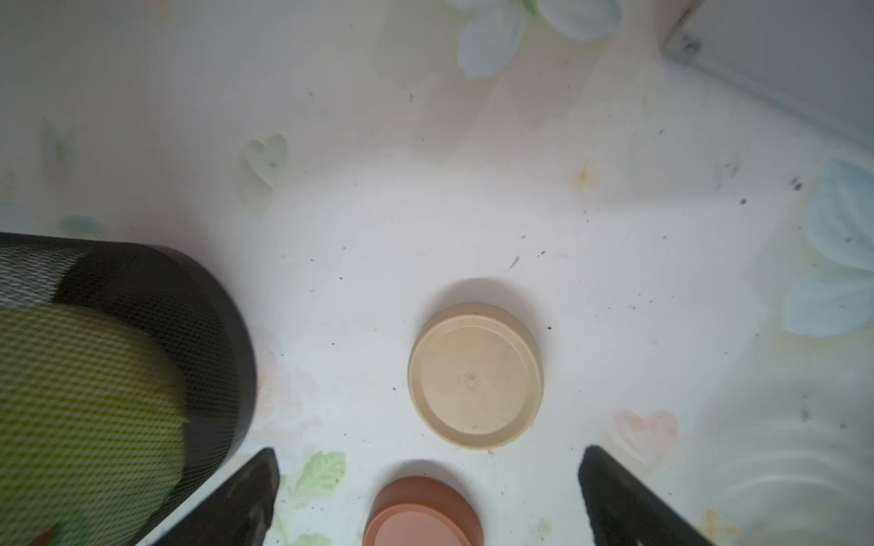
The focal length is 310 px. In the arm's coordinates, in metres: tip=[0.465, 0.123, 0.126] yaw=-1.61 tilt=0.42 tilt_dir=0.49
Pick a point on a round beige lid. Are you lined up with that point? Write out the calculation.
Round beige lid: pixel (475, 376)
Going straight down, the gripper lands at: (465, 356)
Offset right in the picture ≈ 0.005 m
Offset up in the picture ≈ -0.012 m
Picture right, in the arm's axes = (cos(yaw), sin(yaw)) = (cos(-1.61), sin(-1.61)) = (-0.039, -0.999)
Picture up, in the arm's axes = (-sin(yaw), cos(yaw)) = (0.999, -0.039)
Move = offset right × picture right + offset up × picture up = 0.005 × (-0.039, -0.999) + (-0.012) × (0.999, -0.039) = (-0.012, -0.005) m
New position = tip + move = (0.465, 0.123) + (-0.012, -0.005) = (0.453, 0.118) m
Length of the move = √((-0.012)² + (-0.005)²) = 0.013 m
Lined up (within 0.02 m)? 0.013 < 0.02, so yes
